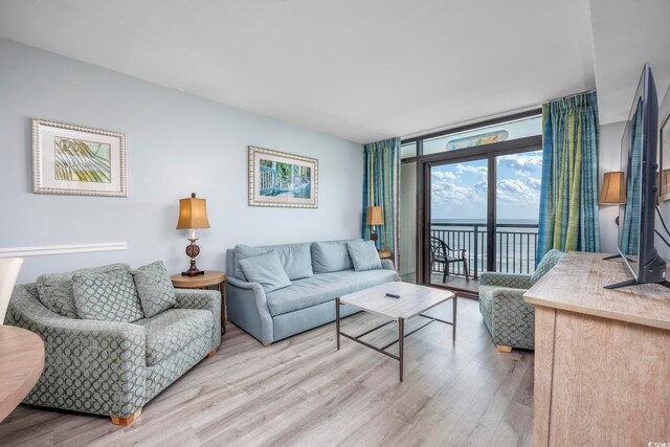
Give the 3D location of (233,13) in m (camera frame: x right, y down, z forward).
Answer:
(-0.66, -1.37, 1.80)

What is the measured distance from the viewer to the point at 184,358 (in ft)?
6.57

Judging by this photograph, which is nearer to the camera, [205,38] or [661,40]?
[661,40]

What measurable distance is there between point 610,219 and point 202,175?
434cm

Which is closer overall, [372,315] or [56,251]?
[56,251]

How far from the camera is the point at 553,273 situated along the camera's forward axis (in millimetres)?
1599

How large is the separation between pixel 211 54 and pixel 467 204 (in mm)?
3891

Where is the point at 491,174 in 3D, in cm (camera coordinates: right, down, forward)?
(212, -67, 374)

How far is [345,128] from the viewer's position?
13.4 feet

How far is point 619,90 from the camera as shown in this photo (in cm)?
217

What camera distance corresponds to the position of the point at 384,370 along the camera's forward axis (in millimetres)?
2148

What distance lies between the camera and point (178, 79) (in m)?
2.64

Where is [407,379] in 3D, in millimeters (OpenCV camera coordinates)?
(530, 1136, 2012)

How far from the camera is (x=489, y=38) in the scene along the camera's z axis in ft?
6.64

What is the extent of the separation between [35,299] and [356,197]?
4.00 m

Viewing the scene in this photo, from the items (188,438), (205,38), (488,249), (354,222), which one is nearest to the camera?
(188,438)

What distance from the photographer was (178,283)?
8.27 feet

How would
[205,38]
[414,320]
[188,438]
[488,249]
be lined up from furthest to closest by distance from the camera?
[488,249]
[414,320]
[205,38]
[188,438]

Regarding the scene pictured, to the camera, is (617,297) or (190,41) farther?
(190,41)

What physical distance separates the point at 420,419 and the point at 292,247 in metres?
2.38

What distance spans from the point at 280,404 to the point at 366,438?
590 mm

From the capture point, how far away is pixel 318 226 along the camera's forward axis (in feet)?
14.1

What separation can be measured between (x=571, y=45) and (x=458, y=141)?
1978mm
